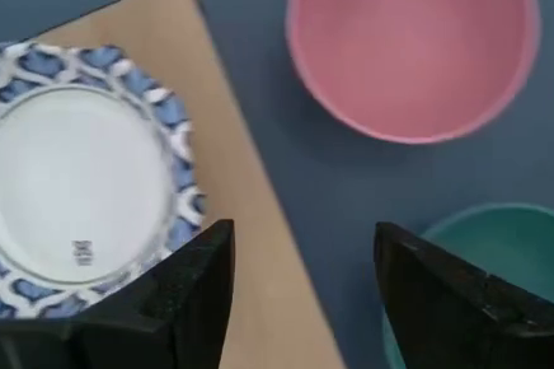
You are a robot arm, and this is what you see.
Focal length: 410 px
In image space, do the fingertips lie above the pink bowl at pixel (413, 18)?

No.

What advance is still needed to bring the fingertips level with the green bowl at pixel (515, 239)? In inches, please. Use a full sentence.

Ignoring sideways offset, the green bowl at pixel (515, 239) is ahead of the fingertips along the approach axis by 6.3 inches.

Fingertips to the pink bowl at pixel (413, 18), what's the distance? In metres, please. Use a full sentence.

Right now, the pink bowl at pixel (413, 18) is 0.256 metres from the gripper tips.

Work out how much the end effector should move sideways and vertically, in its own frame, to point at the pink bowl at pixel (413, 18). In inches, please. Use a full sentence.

To center the pink bowl at pixel (413, 18) on the tool axis, the gripper moves 3.9 inches right and 2.1 inches up.

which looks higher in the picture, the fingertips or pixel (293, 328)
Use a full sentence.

In the picture, the fingertips appear higher than pixel (293, 328).

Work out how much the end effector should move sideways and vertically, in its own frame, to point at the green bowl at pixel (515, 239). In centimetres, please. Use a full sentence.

The in-plane displacement from the gripper axis to the green bowl at pixel (515, 239) amounts to 16.8 centimetres right and 9.5 centimetres down.

